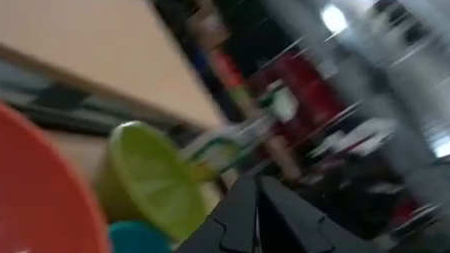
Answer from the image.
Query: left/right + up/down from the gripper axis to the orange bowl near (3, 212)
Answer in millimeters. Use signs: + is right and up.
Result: (-200, -98)
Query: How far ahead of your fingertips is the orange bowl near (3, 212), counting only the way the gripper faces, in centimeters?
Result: 13.2
